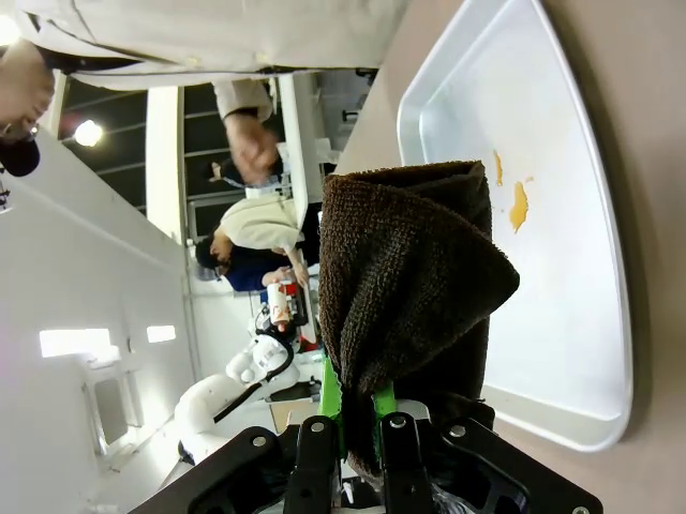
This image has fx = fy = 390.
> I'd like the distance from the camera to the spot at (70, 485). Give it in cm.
171.0 centimeters
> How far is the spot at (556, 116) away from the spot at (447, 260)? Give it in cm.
19.8 centimeters
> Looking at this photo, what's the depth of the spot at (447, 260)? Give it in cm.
11.5 centimeters
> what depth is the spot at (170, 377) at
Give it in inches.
165.3 inches
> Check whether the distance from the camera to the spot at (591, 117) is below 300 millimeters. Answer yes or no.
Yes
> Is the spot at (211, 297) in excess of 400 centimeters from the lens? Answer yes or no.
Yes
